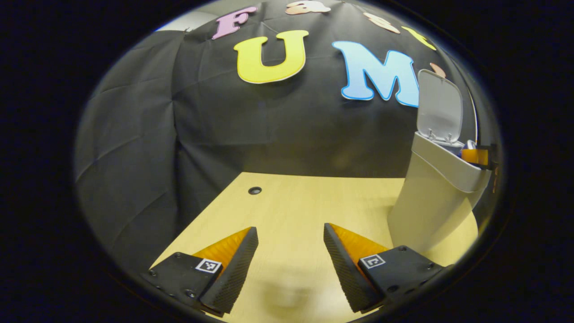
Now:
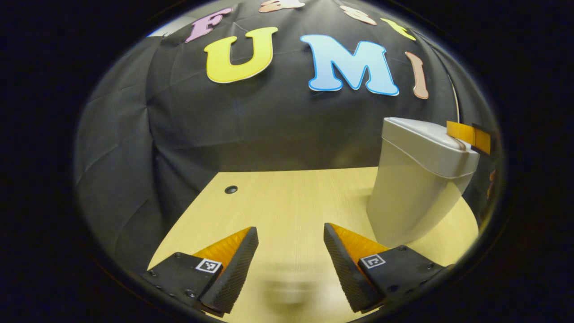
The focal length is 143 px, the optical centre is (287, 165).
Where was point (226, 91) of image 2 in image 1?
[256, 92]
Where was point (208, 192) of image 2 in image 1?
[231, 191]
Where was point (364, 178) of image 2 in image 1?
[389, 188]
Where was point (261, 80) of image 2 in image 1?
[292, 83]
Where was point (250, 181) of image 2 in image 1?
[275, 184]
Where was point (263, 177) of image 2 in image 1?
[288, 180]
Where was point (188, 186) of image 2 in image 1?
[210, 183]
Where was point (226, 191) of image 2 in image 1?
[249, 191]
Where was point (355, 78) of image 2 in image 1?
[386, 89]
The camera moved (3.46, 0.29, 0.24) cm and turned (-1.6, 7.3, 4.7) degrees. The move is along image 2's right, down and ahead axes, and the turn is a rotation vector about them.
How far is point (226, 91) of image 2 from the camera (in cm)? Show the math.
In image 1: (256, 92)
Lens distortion: too large to triangulate
Depth: about 46.6 cm
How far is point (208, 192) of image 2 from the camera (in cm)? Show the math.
In image 1: (231, 191)
Lens distortion: too large to triangulate
Depth: about 52.4 cm
